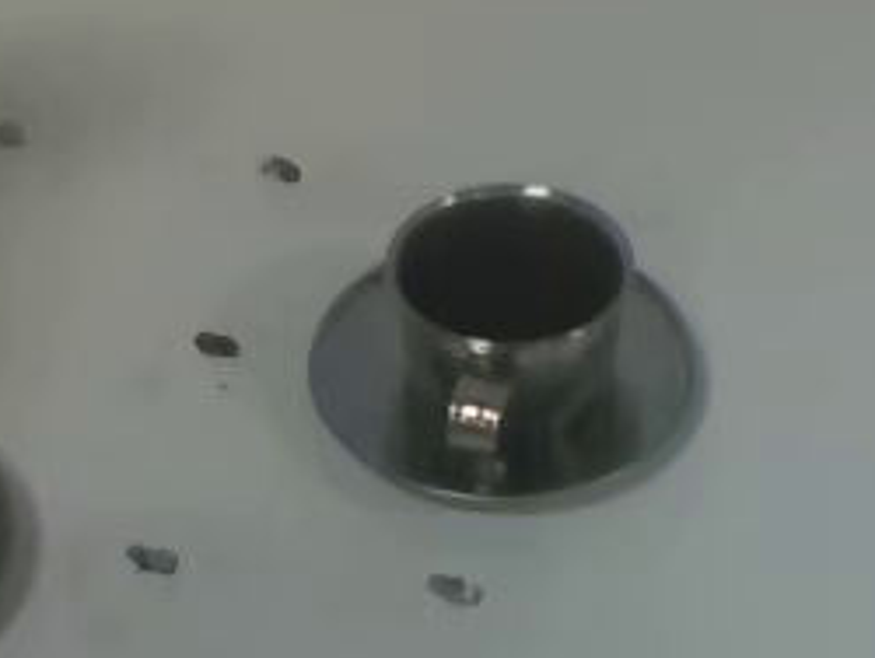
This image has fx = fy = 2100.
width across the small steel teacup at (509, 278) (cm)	5.9
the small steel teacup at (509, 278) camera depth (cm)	49.9
